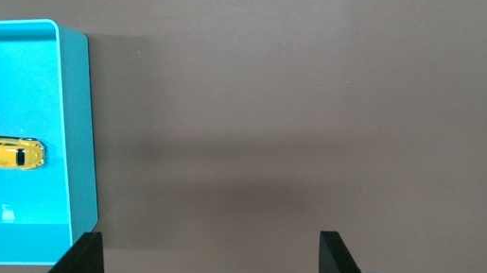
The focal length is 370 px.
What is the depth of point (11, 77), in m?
0.560
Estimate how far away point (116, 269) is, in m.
0.588
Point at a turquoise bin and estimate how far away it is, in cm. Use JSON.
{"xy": [10, 76], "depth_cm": 56.0}
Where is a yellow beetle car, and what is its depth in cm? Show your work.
Location: (8, 152)
Edge pixels: (7, 168), (9, 137)
Apparent size = sqrt((9 - 7)**2 + (168 - 137)**2) = 31 px
True size ~ 4.6 cm
Depth = focal length * true size / apparent size = 370 * 4.6 / 31 = 54.9 cm
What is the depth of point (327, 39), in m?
0.531
